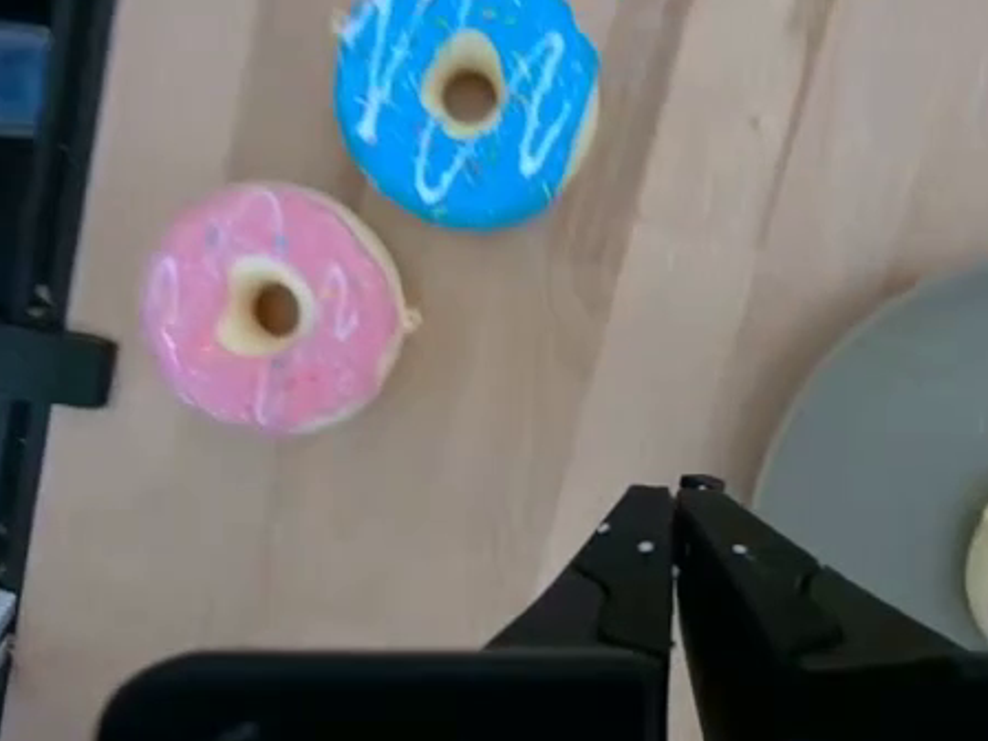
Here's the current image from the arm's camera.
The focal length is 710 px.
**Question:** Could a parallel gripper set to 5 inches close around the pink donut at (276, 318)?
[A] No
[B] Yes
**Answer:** B

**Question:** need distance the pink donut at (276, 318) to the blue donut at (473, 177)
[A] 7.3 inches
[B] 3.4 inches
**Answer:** B

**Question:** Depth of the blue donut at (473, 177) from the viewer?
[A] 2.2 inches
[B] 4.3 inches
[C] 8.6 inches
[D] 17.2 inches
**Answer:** C

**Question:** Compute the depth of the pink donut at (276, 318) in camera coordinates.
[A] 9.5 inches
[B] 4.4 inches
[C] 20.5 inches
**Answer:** A

